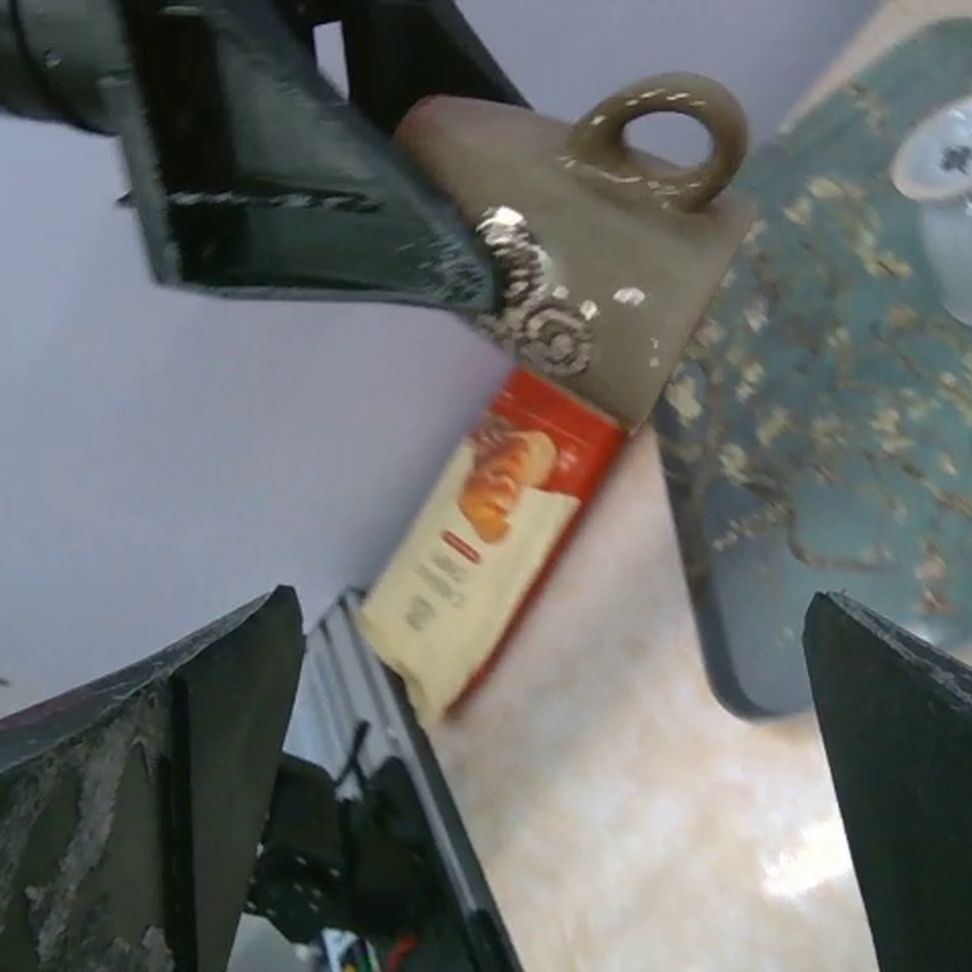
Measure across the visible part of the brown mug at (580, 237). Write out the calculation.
True size ≈ 6.5 cm
Edges: (570, 124), (597, 408)
Size in pixels = √((597 - 570)² + (408 - 124)²) = 285 px
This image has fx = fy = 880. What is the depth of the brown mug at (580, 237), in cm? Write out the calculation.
Distance = focal length × true size / size in pixels = 880 × 6.5 / 285 = 20.1 cm
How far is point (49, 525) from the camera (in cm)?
67.7
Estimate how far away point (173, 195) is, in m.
0.20
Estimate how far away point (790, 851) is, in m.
0.43
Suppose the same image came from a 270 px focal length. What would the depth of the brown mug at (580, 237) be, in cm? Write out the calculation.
Distance = focal length × true size / size in pixels = 270 × 6.5 / 285 = 6.2 cm
